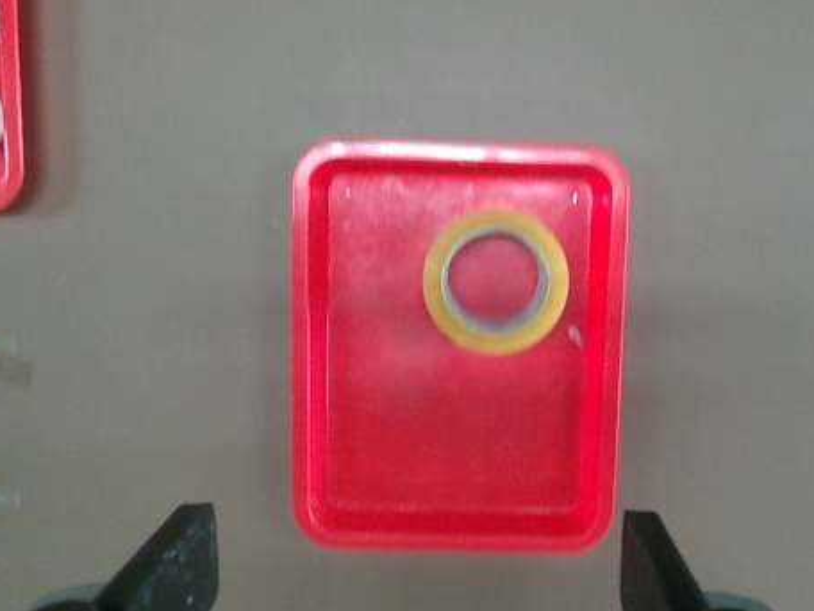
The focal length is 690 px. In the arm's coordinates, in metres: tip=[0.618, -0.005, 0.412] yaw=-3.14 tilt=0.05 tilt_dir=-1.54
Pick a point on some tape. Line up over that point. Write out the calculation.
Tape: at (498, 281)
Spot straight below the gripper: (453, 316)
Offset right in the image: about 0.038 m
Offset up in the image: about 0.024 m
Image right, in the arm's axes = (cos(yaw), sin(yaw)) = (cos(-3.14), sin(-3.14)) = (-1.000, -0.002)
Image up, in the arm's axes = (-sin(yaw), cos(yaw)) = (0.002, -1.000)
Move = offset right * image right + offset up * image up = 0.038 * (-1.000, -0.002) + 0.024 * (0.002, -1.000) = (-0.038, -0.024) m
Target = tip + move = (0.618, -0.005) + (-0.038, -0.024) = (0.580, -0.029) m
Length of the move = sqrt((-0.038)^2 + (-0.024)^2) = 0.045 m
Lined up before moving (within 0.02 m)? 0.045 >= 0.02, so no
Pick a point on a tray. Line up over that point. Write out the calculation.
Tray: at (431, 451)
Spot straight below the gripper: (453, 316)
Offset right in the image: about -0.021 m
Offset up in the image: about -0.120 m
Image right, in the arm's axes = (cos(yaw), sin(yaw)) = (cos(-3.14), sin(-3.14)) = (-1.000, -0.002)
Image up, in the arm's axes = (-sin(yaw), cos(yaw)) = (0.002, -1.000)
Move = offset right * image right + offset up * image up = -0.021 * (-1.000, -0.002) + (-0.120) * (0.002, -1.000) = (0.021, 0.120) m
Target = tip + move = (0.618, -0.005) + (0.021, 0.120) = (0.639, 0.115) m
Length of the move = sqrt(0.021^2 + 0.120^2) = 0.122 m
Lined up before moving (within 0.02 m)? 0.122 >= 0.02, so no
